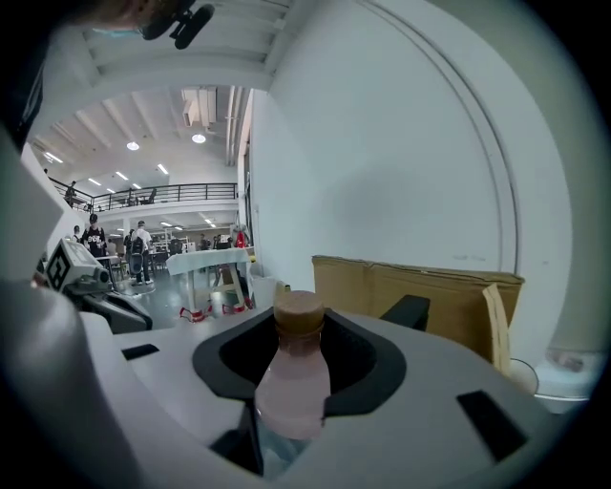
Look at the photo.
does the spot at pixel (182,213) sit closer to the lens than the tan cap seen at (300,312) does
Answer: No.
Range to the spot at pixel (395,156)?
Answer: The spot at pixel (395,156) sits about 286 mm away.
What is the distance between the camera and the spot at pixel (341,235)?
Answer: The camera is 484 mm from the spot at pixel (341,235).
